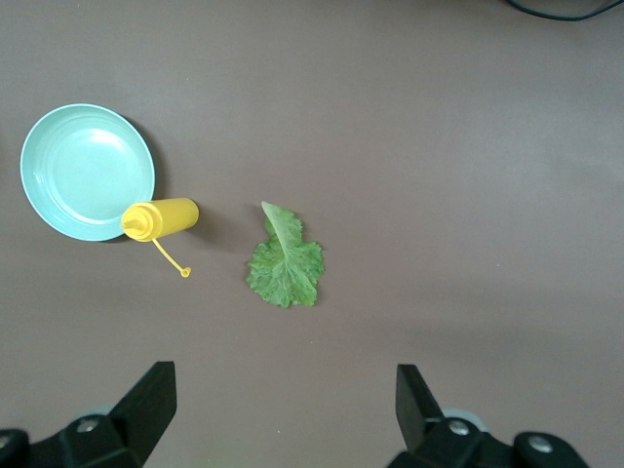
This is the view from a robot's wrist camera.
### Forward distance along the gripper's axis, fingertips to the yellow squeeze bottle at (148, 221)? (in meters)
0.276 meters more.

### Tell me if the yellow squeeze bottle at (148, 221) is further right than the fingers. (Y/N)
N

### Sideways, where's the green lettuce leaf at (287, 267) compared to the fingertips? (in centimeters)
It comes to 2.6 centimeters to the left.

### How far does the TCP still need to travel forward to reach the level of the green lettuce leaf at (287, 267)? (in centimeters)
The green lettuce leaf at (287, 267) is 40.3 centimeters ahead.

